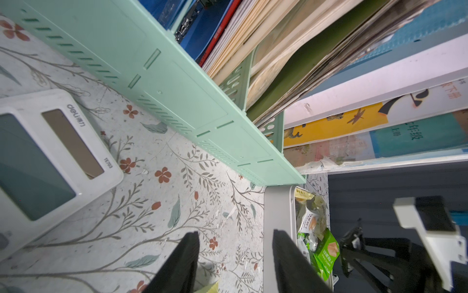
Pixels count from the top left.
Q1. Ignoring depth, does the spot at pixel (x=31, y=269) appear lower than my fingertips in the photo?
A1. yes

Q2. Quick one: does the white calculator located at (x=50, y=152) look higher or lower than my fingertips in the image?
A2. higher

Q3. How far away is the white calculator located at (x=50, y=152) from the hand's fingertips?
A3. ~13.1 centimeters

